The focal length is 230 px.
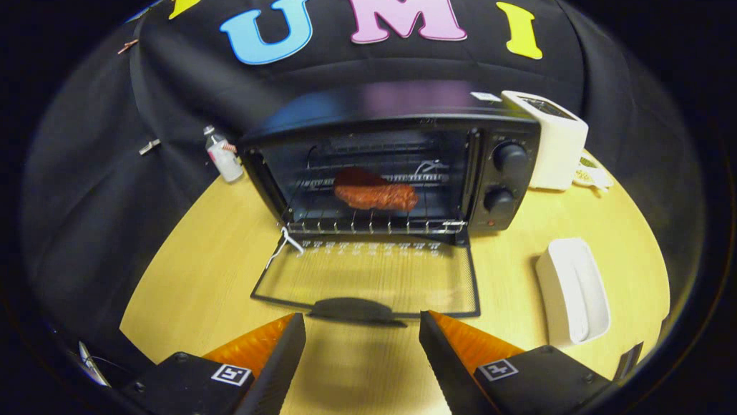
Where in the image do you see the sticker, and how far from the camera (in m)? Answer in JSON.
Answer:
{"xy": [485, 96], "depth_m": 0.230}

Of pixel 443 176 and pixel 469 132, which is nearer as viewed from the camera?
pixel 469 132

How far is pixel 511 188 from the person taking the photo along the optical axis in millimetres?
226

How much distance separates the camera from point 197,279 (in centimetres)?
30.2

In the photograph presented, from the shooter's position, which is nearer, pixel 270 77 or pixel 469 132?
pixel 469 132

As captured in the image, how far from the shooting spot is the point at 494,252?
276 mm

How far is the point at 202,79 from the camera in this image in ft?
1.700

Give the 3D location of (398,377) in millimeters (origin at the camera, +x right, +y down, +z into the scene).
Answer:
(32, 190, 170)

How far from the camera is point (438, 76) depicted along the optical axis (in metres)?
0.583

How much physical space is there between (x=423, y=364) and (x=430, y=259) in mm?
149

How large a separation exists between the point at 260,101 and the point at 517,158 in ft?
2.444

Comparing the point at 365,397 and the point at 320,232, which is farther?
the point at 320,232

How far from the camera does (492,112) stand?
18.7cm

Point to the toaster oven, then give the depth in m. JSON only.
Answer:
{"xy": [395, 109], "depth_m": 0.212}

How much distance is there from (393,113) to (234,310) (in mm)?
338

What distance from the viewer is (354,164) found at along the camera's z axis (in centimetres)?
39.2

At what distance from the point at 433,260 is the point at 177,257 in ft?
1.573

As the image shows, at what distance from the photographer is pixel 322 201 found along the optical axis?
37.7 centimetres

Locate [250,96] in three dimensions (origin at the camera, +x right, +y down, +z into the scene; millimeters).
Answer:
(-375, -423, 614)
